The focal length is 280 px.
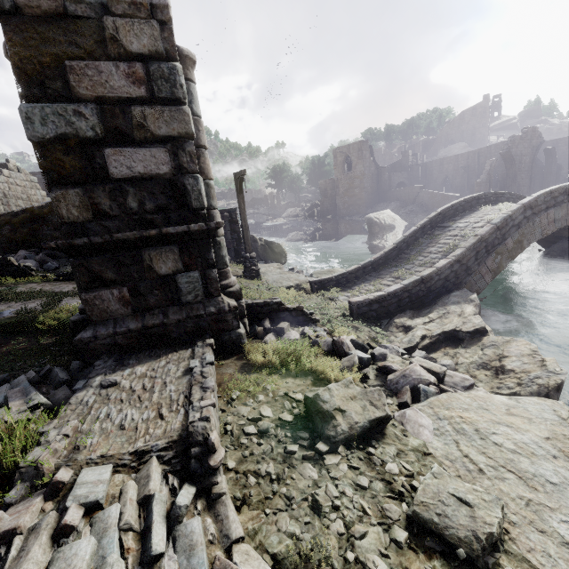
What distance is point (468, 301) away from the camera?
29.9ft

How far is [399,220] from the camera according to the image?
34.7m

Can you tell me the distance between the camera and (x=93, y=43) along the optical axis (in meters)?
4.67

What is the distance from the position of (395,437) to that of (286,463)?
5.48 ft

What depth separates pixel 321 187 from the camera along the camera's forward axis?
54.6 metres

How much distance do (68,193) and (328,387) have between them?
17.8 feet

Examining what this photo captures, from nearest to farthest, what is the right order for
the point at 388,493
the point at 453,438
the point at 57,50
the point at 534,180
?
the point at 388,493 < the point at 453,438 < the point at 57,50 < the point at 534,180

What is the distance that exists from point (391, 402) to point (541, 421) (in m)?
2.08

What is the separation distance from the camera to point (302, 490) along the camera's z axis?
125 inches

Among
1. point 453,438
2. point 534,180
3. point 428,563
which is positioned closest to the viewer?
point 428,563

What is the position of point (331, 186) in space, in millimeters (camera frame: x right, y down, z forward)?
(8675, -18258, 52875)

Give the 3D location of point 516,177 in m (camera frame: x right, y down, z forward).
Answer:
(24.62, -11.34, 30.12)

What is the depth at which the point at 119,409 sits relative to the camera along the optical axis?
3891 mm

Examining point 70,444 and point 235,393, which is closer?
point 70,444

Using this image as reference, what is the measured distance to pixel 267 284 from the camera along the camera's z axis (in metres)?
12.6

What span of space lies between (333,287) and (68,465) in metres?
11.6

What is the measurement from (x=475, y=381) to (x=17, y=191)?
23.6 metres

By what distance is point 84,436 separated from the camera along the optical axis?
338 centimetres

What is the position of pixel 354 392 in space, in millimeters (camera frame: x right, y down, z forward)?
(1088, 1683, 4434)

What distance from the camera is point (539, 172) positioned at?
1325 inches

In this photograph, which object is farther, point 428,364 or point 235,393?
point 428,364

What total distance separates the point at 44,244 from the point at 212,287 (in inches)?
116

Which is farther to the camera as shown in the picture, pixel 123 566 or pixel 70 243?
pixel 70 243
